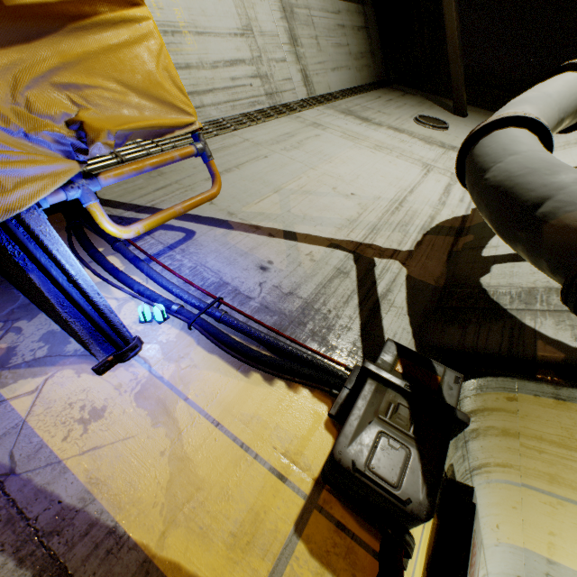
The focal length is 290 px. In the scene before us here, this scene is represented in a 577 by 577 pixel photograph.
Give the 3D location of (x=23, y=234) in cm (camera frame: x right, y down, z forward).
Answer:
(-132, -27, 144)

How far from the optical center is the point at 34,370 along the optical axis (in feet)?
5.34

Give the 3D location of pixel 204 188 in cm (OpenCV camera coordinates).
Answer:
(-96, -113, 328)

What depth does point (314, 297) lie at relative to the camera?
235cm

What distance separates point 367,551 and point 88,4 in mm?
3298

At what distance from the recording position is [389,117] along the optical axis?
678 centimetres

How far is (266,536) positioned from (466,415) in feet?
3.53

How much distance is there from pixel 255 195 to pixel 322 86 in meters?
5.53

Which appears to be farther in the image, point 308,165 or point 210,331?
point 308,165

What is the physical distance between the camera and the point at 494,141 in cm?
212

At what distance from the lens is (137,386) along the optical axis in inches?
65.1

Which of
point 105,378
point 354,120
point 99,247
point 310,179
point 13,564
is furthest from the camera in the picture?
point 354,120

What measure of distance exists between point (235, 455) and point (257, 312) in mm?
958

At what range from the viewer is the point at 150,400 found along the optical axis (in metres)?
1.61

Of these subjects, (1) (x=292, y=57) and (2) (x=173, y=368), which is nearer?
(2) (x=173, y=368)

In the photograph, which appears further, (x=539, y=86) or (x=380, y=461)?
(x=539, y=86)

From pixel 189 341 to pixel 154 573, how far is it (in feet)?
3.60

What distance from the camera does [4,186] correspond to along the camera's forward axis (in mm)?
1333

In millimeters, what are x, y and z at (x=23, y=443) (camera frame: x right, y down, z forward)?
(-1275, 745, 1391)

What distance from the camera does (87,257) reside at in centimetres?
229

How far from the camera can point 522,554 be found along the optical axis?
2781 millimetres

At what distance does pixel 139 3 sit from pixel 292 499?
3192 mm

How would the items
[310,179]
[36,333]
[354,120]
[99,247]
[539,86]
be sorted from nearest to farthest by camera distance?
1. [36,333]
2. [99,247]
3. [539,86]
4. [310,179]
5. [354,120]
